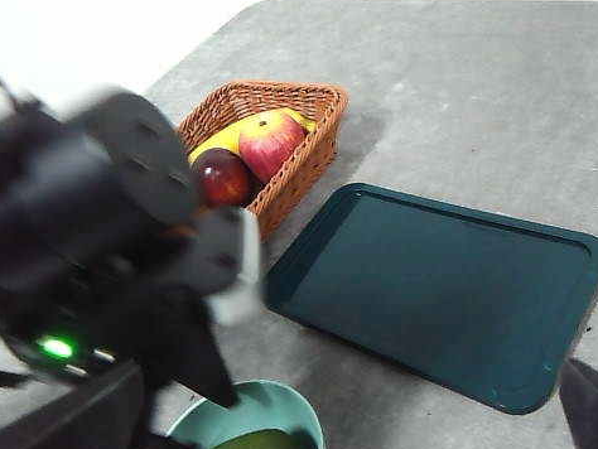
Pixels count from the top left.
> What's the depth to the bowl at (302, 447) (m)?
Somewhere near 0.374 metres.
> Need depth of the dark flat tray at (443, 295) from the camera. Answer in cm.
Approximately 45.2 centimetres.
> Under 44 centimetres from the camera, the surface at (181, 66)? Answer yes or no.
No
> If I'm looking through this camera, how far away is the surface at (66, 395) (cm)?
It's roughly 10.8 centimetres from the lens.
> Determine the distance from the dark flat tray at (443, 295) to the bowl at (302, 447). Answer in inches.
They're about 6.5 inches apart.
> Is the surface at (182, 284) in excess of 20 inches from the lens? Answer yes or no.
No
